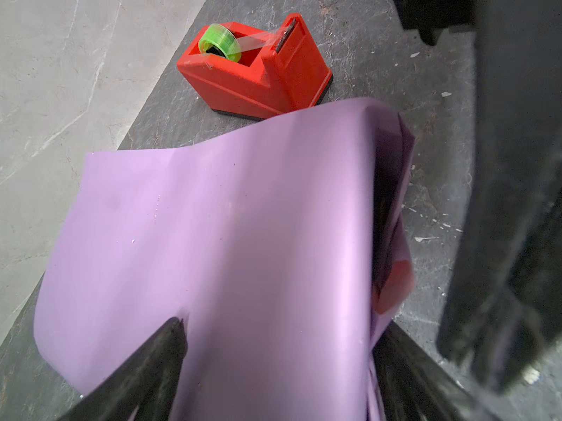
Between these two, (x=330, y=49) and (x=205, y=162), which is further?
(x=330, y=49)

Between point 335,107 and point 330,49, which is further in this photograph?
point 330,49

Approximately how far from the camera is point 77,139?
0.382 m

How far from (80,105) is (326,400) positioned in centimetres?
51.2

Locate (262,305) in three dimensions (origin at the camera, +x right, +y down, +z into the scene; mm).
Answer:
(-6, 30, 81)

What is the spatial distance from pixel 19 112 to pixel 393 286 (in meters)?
0.502

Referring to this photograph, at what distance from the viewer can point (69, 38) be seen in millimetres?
357

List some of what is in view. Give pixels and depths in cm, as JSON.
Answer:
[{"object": "green roll", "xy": [220, 45], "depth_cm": 21.4}, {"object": "paper", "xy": [234, 237], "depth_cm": 9.9}]

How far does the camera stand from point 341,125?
87 millimetres

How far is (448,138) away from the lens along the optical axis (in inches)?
6.11

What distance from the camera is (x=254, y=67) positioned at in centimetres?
20.3

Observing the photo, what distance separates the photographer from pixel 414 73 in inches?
7.35

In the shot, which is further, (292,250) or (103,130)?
(103,130)

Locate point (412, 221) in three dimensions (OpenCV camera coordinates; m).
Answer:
(0.081, 0.006, 0.146)

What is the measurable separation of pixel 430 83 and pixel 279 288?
189 millimetres

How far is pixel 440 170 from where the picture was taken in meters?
0.150

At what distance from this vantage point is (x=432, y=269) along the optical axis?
133 millimetres
